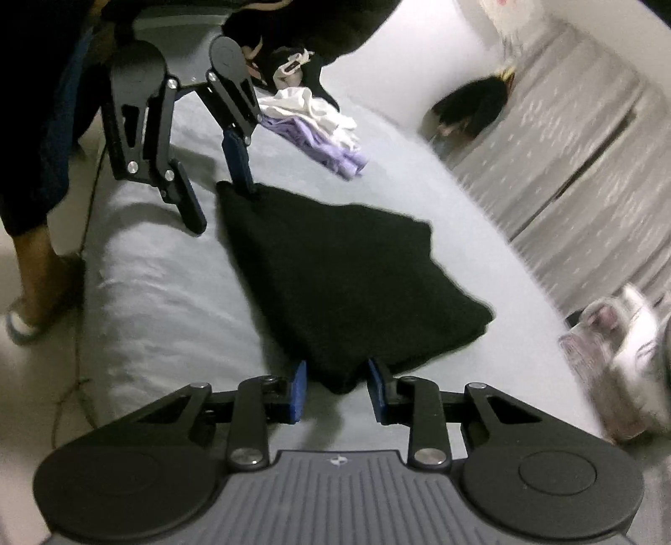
nearer item, pixel column 126, row 401 vs pixel column 248, row 505: Pixel column 248, row 505
pixel column 377, row 119 vs pixel column 558, row 516 closest: Pixel column 558, row 516
pixel column 342, row 73 camera range: 182 cm
pixel column 248, row 505 ↔ pixel column 518, row 132 distance: 310 cm
pixel column 518, row 132 z distance from camera: 222 cm
